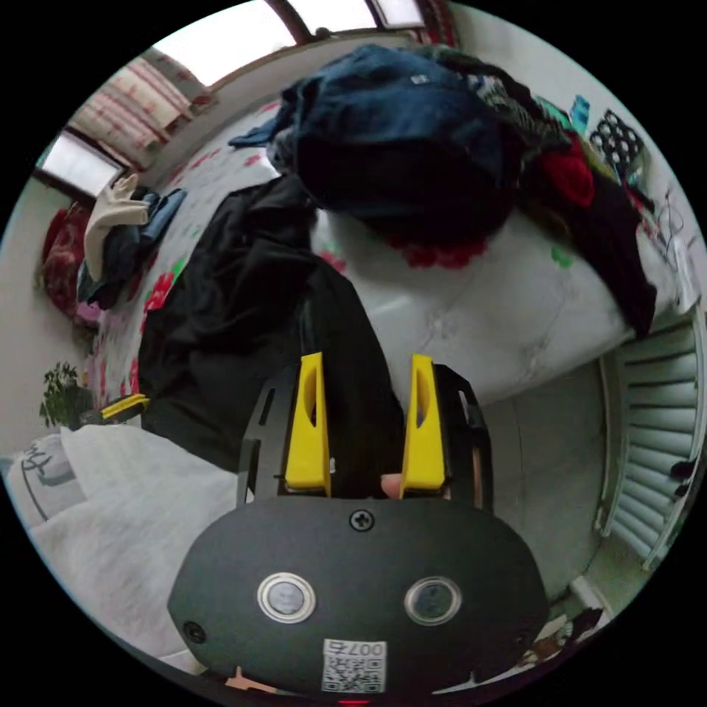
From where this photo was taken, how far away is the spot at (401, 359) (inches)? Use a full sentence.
The depth at the spot at (401, 359) is 7.8 inches.
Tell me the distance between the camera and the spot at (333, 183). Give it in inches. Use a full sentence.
From where the picture was taken, the spot at (333, 183) is about 6.2 inches away.
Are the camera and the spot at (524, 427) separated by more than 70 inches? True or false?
false
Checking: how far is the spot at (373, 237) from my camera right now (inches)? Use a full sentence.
The image puts the spot at (373, 237) at a depth of 9.0 inches.
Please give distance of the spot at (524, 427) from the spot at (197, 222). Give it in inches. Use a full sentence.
The vector from the spot at (524, 427) to the spot at (197, 222) has a length of 54.1 inches.
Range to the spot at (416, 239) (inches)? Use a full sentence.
In camera coordinates, the spot at (416, 239) has a depth of 8.4 inches.
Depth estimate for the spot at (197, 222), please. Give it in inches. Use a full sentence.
The spot at (197, 222) has a depth from the camera of 14.1 inches.
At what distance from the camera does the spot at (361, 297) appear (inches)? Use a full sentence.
The distance between the lens and the spot at (361, 297) is 8.6 inches.
